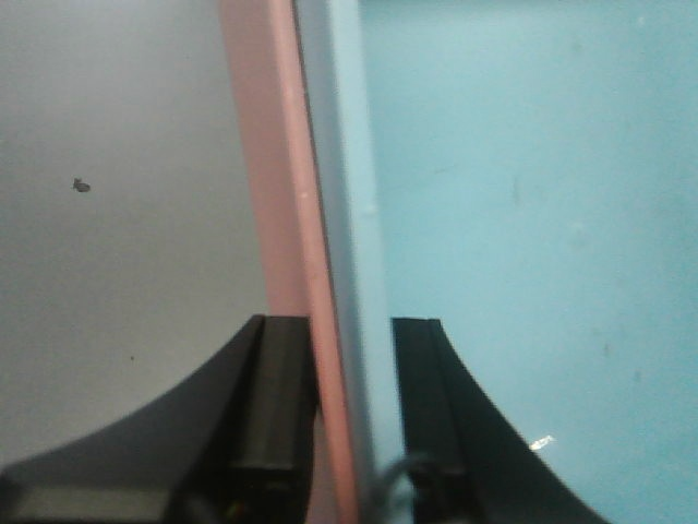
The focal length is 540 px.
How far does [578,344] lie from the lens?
0.671 feet

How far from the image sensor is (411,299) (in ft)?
0.62

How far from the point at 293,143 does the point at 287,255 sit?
4.0 cm

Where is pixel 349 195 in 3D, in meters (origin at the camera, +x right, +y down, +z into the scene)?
(0.002, -0.007, 0.093)

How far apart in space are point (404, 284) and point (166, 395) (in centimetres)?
11.4

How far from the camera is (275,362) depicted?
98 mm

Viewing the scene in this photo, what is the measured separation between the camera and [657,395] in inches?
8.50

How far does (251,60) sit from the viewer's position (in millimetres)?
164

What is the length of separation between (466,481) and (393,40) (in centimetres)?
14.8

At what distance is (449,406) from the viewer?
0.08 m

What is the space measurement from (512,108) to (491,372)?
9.5 cm

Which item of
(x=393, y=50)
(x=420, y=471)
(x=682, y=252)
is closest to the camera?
(x=420, y=471)

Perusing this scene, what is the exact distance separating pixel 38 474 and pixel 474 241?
0.527 ft

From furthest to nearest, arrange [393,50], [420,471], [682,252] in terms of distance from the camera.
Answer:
[682,252] > [393,50] > [420,471]

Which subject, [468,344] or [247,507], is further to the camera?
[468,344]

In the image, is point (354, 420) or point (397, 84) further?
point (397, 84)

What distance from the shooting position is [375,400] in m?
0.08

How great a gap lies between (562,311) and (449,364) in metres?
0.12

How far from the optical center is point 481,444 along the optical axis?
0.07 meters

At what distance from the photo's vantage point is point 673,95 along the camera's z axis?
221mm

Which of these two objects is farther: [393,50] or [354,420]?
[393,50]

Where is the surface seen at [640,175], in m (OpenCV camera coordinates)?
(0.121, -0.025, 0.216)

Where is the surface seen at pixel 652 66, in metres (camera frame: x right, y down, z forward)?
(0.126, -0.069, 0.217)
